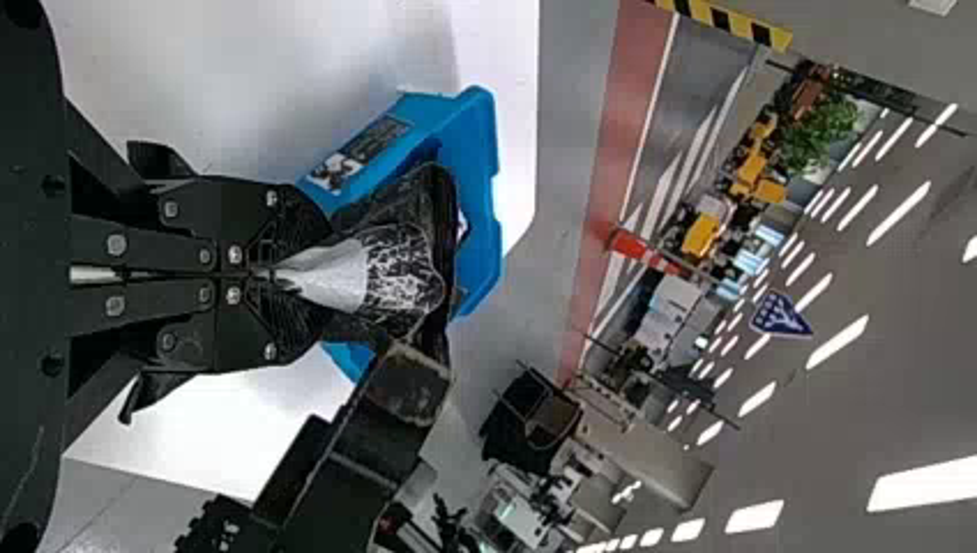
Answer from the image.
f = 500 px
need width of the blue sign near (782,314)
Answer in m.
The blue sign near (782,314): about 0.389 m.
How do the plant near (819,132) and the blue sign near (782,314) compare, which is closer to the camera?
The blue sign, by the look of it.
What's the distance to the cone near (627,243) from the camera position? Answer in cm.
500.3 cm.
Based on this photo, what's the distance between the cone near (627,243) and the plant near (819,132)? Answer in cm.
Around 678.9 cm.
